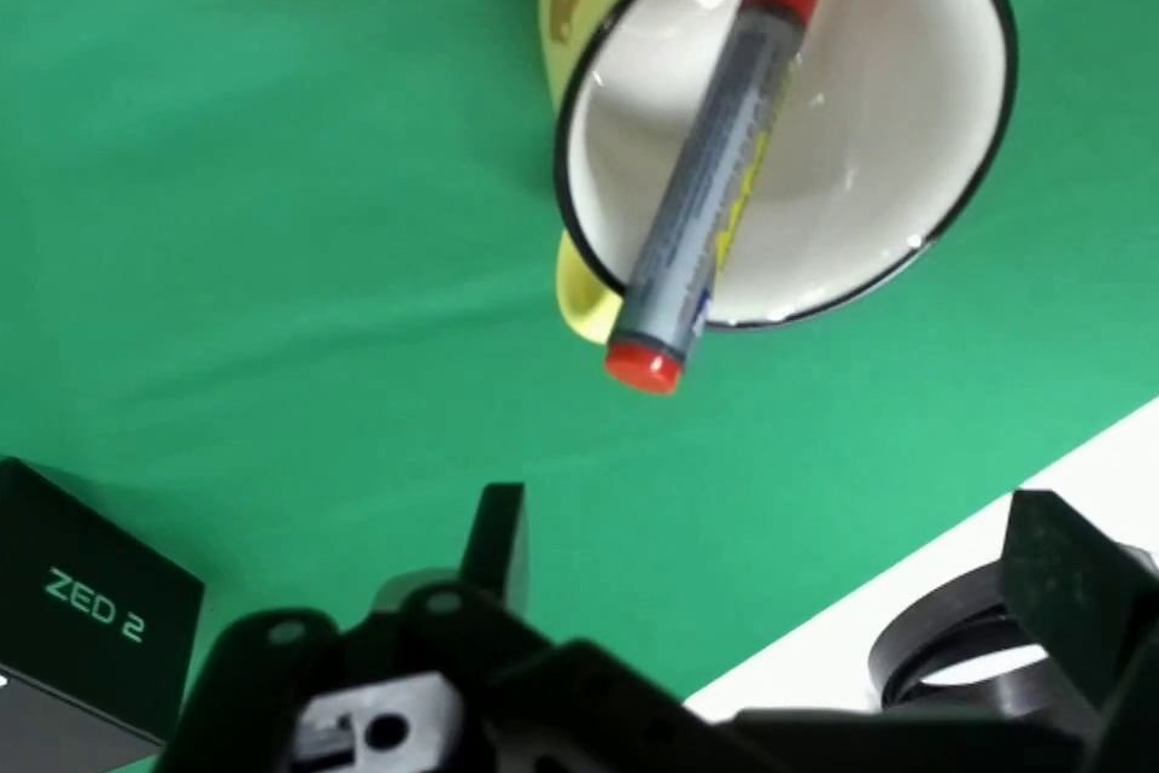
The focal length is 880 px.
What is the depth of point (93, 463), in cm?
34.0
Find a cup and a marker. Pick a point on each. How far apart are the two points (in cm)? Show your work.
Cup: at (871, 145), depth: about 19.9 cm
Marker: at (707, 180), depth: about 17.4 cm
Offset in the image plane: about 4.2 cm
Depth offset = 19.9 - 17.4 = 2.5 cm
Distance = sqrt(offset in the image plane^2 + depth offset^2) = sqrt(4.2^2 + 2.5^2) = 4.9 cm
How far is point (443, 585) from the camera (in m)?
0.12
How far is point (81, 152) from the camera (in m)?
0.25
